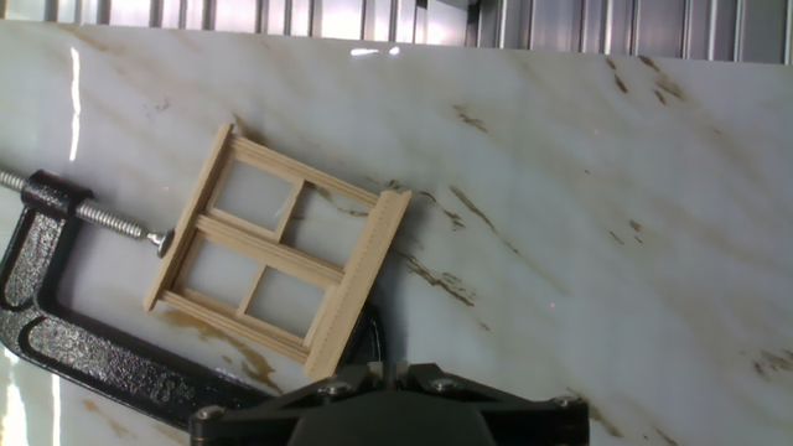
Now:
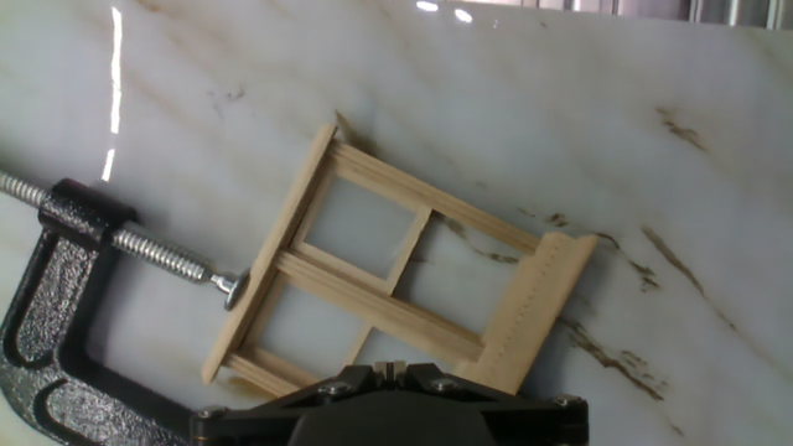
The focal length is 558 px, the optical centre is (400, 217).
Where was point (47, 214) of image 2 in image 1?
[27, 195]
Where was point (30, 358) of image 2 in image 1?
[15, 304]
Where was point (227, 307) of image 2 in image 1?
[159, 255]
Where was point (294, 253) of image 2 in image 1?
[207, 215]
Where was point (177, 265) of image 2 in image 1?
[123, 227]
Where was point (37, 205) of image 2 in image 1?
[20, 189]
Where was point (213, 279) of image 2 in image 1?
[149, 236]
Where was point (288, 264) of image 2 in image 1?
[203, 223]
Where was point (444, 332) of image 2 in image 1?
[316, 265]
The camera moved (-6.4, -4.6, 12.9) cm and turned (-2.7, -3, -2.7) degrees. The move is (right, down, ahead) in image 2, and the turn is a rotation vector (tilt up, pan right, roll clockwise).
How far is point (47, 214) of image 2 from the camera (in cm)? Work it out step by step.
Same point in image 1: (27, 195)
Lens distortion: small
Without the rotation = (27, 195) rotated by (2.7, 3, 2.7) degrees = (69, 153)
Parallax in y = 153 - 214 = -61 px
Pixels from centre = 153 - 217 = -64 px
Depth = (focal length × move down - pixels from centre × move ahead) / parallax = (558 × (-4.6) - (-64) × 12.9) / (-61) = (-2566.8 - (-825.6)) / (-61) = -1741.2 / (-61) = 28.5 cm
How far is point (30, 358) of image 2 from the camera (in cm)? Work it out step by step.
Same point in image 1: (15, 304)
Lens distortion: small
Without the rotation = (15, 304) rotated by (2.7, 3, 2.7) degrees = (56, 258)
Parallax in y = 258 - 358 = -100 px
Pixels from centre = 258 - 217 = 41 px
Depth = (focal length × move down - pixels from centre × move ahead) / parallax = (558 × (-4.6) - 41 × 12.9) / (-100) = (-2566.8 - 528.9) / (-100) = -3095.7 / (-100) = 31.0 cm
